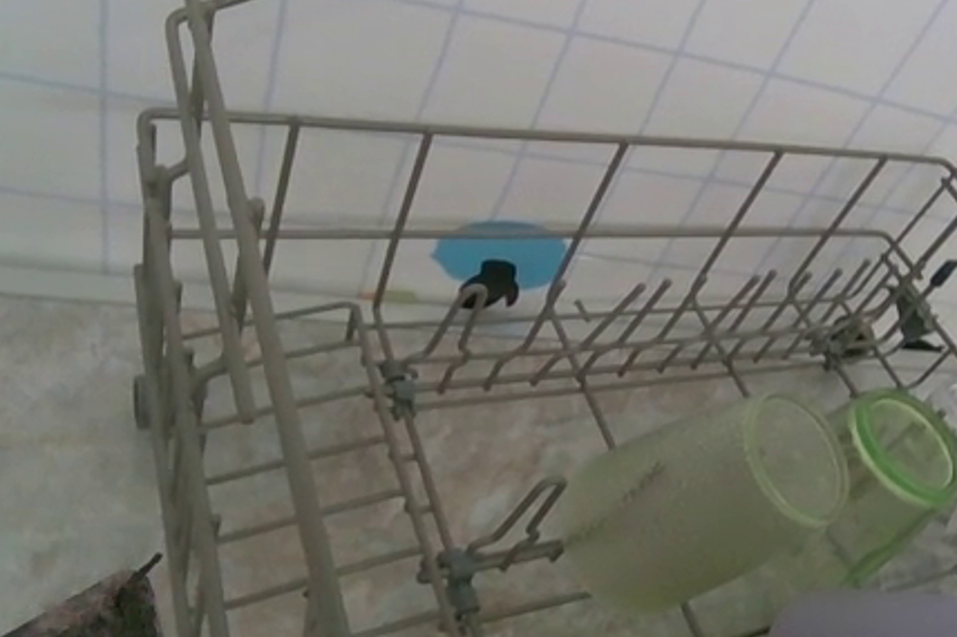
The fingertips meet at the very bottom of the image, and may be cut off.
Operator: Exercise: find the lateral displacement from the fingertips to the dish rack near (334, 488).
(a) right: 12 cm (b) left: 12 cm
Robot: b
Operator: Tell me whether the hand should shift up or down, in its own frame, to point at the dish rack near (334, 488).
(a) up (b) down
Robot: b
